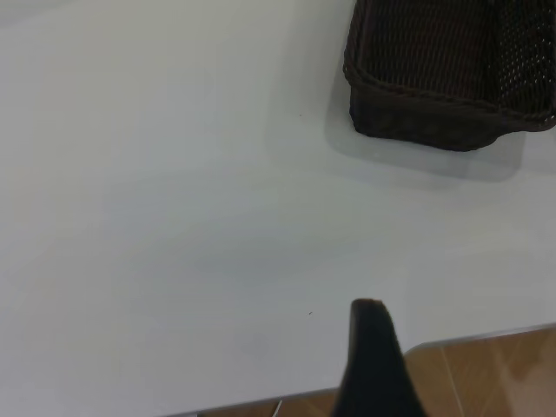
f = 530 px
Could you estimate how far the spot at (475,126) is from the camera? Approximately 48.5 cm
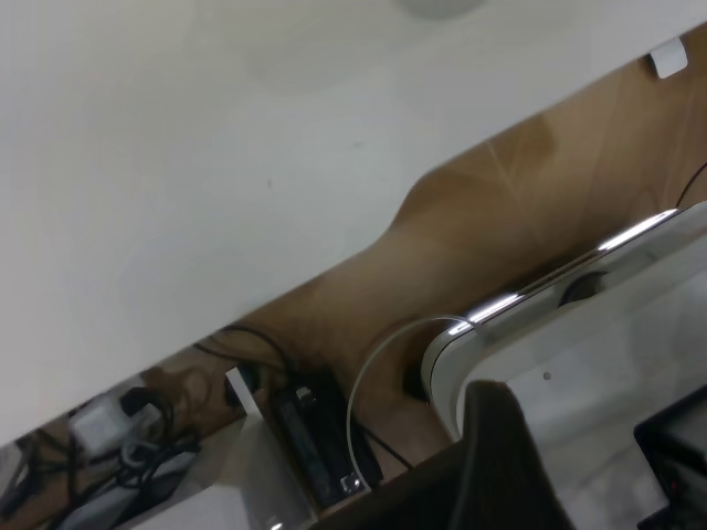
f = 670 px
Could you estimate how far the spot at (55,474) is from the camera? Approximately 115.8 cm
